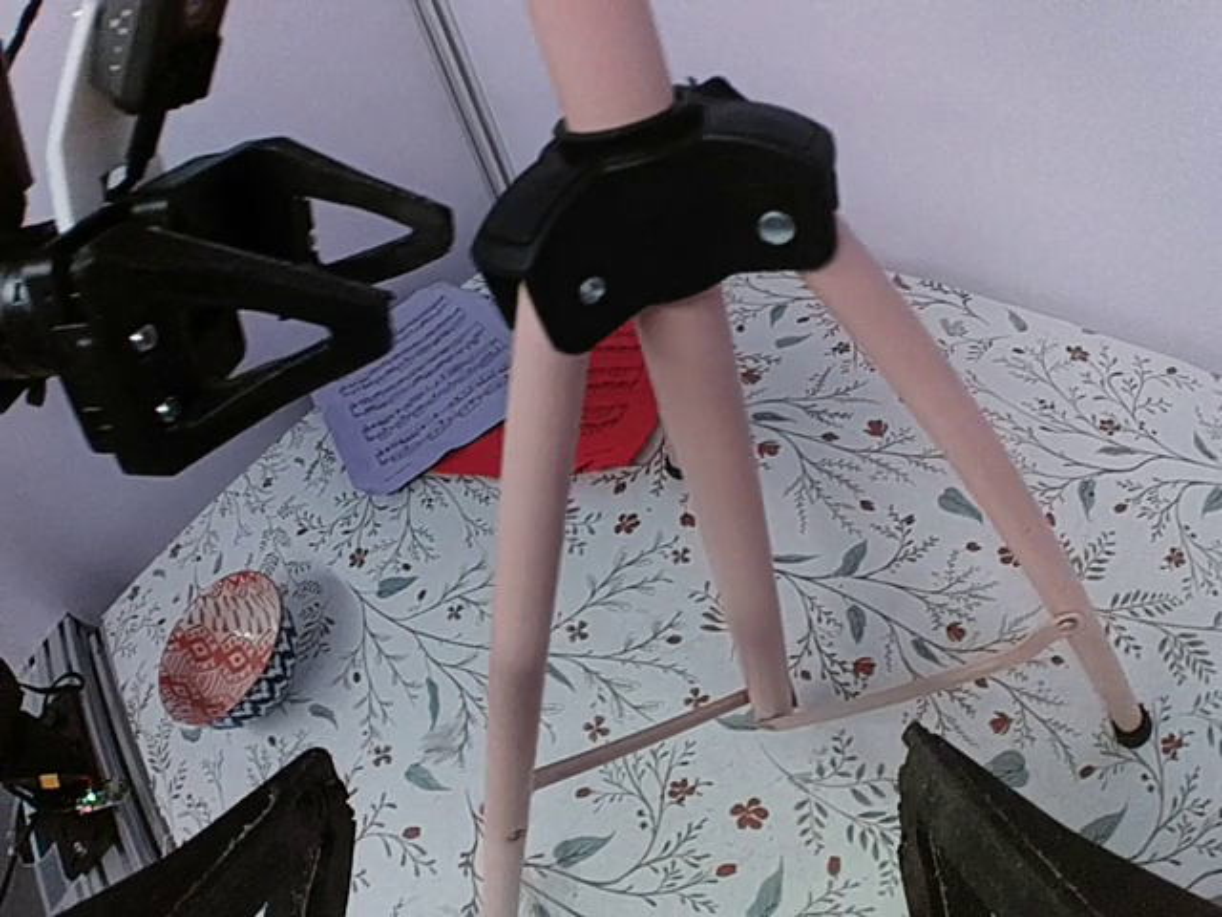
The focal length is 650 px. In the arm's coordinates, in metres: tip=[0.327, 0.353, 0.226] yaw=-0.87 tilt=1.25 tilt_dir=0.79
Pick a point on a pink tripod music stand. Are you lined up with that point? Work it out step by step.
Pink tripod music stand: pixel (600, 46)
Where the gripper would land if it went straight down: (754, 906)
Gap right in the image ≈ 0.022 m, ignoring height (the point only appears left of the landing spot because of the viewpoint)
Gap up in the image ≈ 0.073 m
Image right, in the arm's axes = (cos(yaw), sin(yaw)) = (cos(-0.87), sin(-0.87)) = (0.645, -0.764)
Image up, in the arm's axes = (-sin(yaw), cos(yaw)) = (0.764, 0.645)
Move = gap right · image right + gap up · image up = 0.022 · (0.645, -0.764) + 0.073 · (0.764, 0.645) = (0.070, 0.030) m
Goal = tip + move = (0.327, 0.353) + (0.070, 0.030) = (0.397, 0.383) m
Length of the move = √(0.070² + 0.030²) = 0.076 m
Lined up (within 0.02 m)? 0.076 ≥ 0.02, so no
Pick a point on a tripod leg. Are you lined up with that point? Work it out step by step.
Tripod leg: pixel (854, 287)
Where the gripper would land if it went straight down: (754, 906)
Gap right in the image ≈ 0.054 m
Gap up in the image ≈ 0.066 m
Image right, in the arm's axes = (cos(yaw), sin(yaw)) = (cos(-0.87), sin(-0.87)) = (0.645, -0.764)
Image up, in the arm's axes = (-sin(yaw), cos(yaw)) = (0.764, 0.645)
Move = gap right · image right + gap up · image up = 0.054 · (0.645, -0.764) + 0.066 · (0.764, 0.645) = (0.085, 0.001) m
Goal = tip + move = (0.327, 0.353) + (0.085, 0.001) = (0.412, 0.354) m
Length of the move = √(0.085² + 0.001²) = 0.085 m
Lined up (within 0.02 m)? 0.085 ≥ 0.02, so no
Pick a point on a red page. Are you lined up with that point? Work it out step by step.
Red page: pixel (621, 409)
Where the gripper would land if it went straight down: (754, 906)
Gap right in the image ≈ -0.051 m
Gap up in the image ≈ 0.338 m
Image right, in the arm's axes = (cos(yaw), sin(yaw)) = (cos(-0.87), sin(-0.87)) = (0.645, -0.764)
Image up, in the arm's axes = (-sin(yaw), cos(yaw)) = (0.764, 0.645)
Move = gap right · image right + gap up · image up = -0.051 · (0.645, -0.764) + 0.338 · (0.764, 0.645) = (0.225, 0.257) m
Goal = tip + move = (0.327, 0.353) + (0.225, 0.257) = (0.552, 0.610) m
Length of the move = √(0.225² + 0.257²) = 0.342 m
Lined up (within 0.02 m)? 0.342 ≥ 0.02, so no
